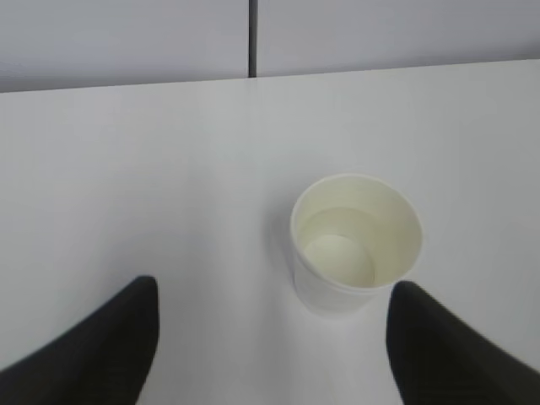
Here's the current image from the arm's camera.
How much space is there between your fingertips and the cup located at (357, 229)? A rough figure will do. 0.18 meters
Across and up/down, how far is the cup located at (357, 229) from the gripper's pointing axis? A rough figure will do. 0.06 meters right; 0.06 meters down
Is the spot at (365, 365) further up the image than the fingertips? no
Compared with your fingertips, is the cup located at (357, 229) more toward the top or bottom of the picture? top
